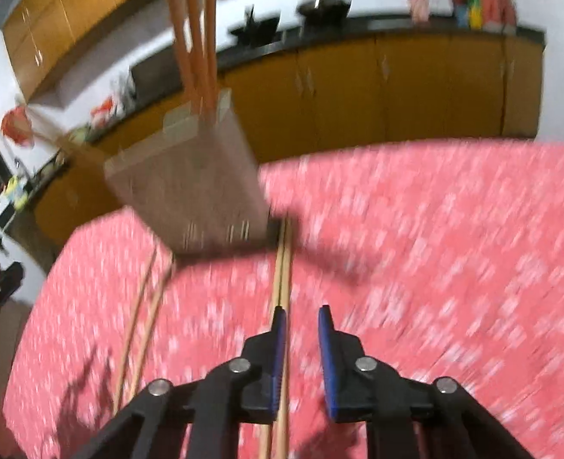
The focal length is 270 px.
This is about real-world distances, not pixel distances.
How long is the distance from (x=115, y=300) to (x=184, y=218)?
0.168 m

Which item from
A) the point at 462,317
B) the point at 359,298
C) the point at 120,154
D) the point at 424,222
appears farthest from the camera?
the point at 120,154

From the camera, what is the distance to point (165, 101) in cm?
119.1

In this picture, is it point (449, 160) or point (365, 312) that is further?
point (449, 160)

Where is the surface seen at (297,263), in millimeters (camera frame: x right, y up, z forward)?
(14, -31, 240)

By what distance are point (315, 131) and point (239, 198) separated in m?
1.218

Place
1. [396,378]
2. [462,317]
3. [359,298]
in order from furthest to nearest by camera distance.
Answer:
[359,298] > [462,317] > [396,378]

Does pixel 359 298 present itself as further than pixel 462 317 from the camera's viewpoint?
Yes

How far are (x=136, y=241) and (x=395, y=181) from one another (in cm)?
37.3

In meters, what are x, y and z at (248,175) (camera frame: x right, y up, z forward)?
(-0.030, 0.047, 0.225)

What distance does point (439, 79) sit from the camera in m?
1.022

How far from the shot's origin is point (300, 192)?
31.8 cm

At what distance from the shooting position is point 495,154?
0.271 m

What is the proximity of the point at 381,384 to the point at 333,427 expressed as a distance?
0.104 m

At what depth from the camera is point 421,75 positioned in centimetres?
102.9

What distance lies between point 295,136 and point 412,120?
0.642 m

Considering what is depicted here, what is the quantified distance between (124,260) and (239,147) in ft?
0.856

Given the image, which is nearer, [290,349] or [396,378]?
[396,378]

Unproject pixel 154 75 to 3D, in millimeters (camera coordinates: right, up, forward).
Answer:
(-928, 1116, 1500)

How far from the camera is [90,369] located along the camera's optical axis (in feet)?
0.710

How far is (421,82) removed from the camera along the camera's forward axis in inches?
41.59

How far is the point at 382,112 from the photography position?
47.43 inches

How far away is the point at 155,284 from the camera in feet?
0.926
